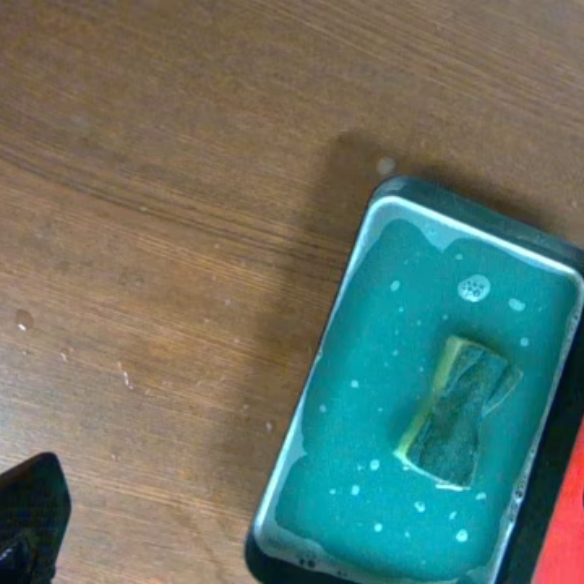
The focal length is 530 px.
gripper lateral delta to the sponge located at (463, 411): Right by 9.0 cm
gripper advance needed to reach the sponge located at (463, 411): 21.8 cm
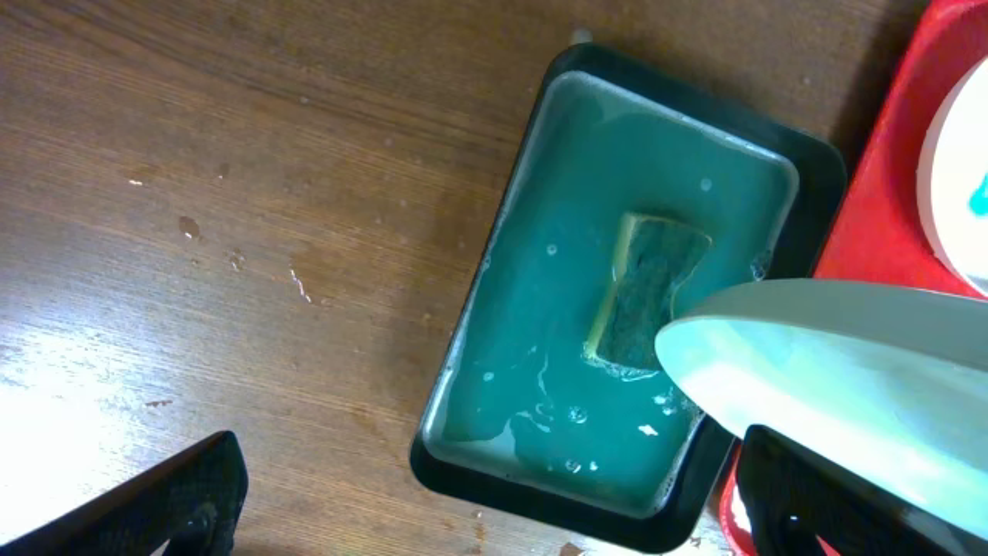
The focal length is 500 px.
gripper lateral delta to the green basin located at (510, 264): Right by 0.9 cm
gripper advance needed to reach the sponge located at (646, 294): 20.4 cm
